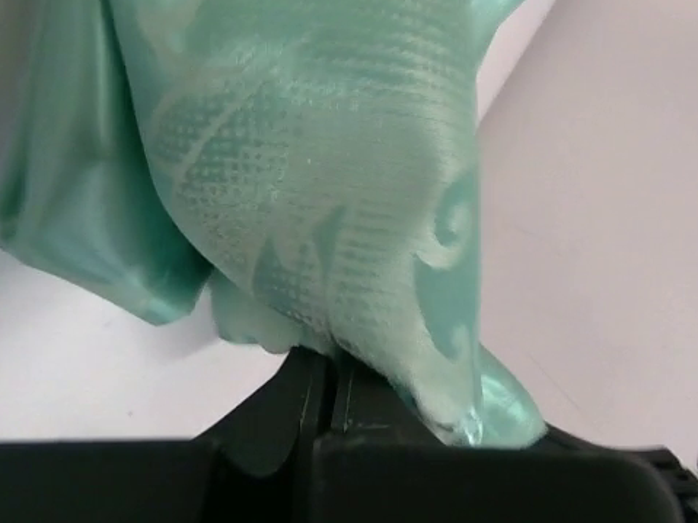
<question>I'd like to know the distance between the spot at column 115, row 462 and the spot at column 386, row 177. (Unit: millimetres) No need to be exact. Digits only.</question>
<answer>85</answer>
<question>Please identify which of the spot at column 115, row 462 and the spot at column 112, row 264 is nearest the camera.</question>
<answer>spot at column 115, row 462</answer>
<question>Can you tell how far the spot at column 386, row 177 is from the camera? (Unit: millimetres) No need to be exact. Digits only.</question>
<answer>110</answer>
